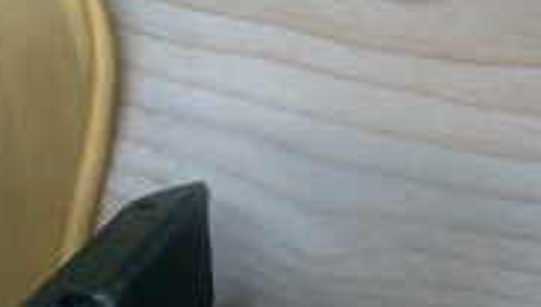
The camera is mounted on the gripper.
What's the camera's distance to pixel x=536, y=163? In centimetres, please. Answer in a sentence.
The distance from the camera to pixel x=536, y=163 comes out to 11.3 centimeters.
which of pixel x=465, y=267 and pixel x=69, y=42 does the camera see from farther away
Answer in a sentence.
Depth comparison of pixel x=465, y=267 and pixel x=69, y=42: the farther is pixel x=69, y=42.
What is the depth value of pixel x=515, y=202? In centimetres, please. Answer in a sentence.
The estimated depth of pixel x=515, y=202 from the camera is 11.0 centimeters.
